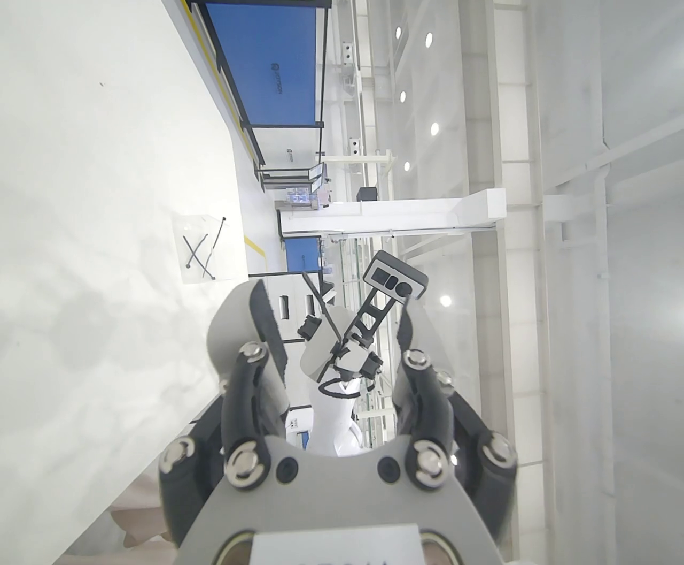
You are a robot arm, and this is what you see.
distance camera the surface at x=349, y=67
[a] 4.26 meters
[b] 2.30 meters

[a] 4.26 meters

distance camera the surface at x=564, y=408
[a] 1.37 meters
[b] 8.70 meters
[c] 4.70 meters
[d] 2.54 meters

[d] 2.54 meters

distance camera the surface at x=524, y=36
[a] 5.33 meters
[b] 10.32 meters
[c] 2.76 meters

[c] 2.76 meters

